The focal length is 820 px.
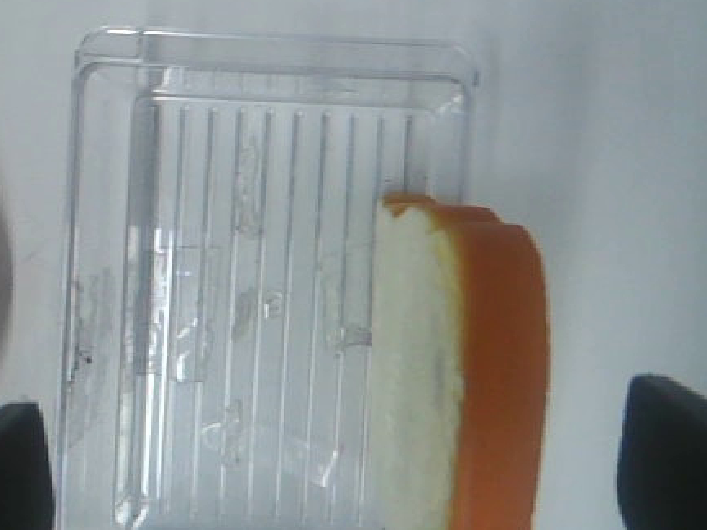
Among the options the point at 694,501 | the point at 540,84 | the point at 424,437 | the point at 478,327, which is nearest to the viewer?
the point at 694,501

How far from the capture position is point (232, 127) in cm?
31.0

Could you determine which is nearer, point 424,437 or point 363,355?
point 424,437

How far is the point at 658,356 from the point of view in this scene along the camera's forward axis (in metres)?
0.316

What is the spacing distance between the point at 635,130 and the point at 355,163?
4.10 inches

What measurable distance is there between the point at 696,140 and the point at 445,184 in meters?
0.092

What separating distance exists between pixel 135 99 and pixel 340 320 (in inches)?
4.55

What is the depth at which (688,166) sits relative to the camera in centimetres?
30.9

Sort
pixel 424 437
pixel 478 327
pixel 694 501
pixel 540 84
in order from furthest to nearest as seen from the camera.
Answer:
1. pixel 540 84
2. pixel 424 437
3. pixel 478 327
4. pixel 694 501

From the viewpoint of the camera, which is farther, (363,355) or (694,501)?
(363,355)

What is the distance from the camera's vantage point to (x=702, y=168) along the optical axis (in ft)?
1.013

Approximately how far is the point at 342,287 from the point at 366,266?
13mm

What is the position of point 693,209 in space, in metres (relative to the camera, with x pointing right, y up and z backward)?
(0.125, 0.021, -0.310)

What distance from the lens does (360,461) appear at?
1.057 ft

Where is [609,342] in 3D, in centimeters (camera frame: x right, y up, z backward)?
(9.6, -2.9, -31.5)

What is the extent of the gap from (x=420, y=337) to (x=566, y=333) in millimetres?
116

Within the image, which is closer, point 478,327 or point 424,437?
point 478,327

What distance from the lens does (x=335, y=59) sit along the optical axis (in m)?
0.308

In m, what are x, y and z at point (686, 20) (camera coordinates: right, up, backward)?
(0.121, 0.089, -0.304)

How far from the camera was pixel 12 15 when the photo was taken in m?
0.306

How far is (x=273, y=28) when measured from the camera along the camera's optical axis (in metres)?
0.307

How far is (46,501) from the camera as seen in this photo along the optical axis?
11.8 centimetres

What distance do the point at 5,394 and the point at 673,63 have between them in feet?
0.928
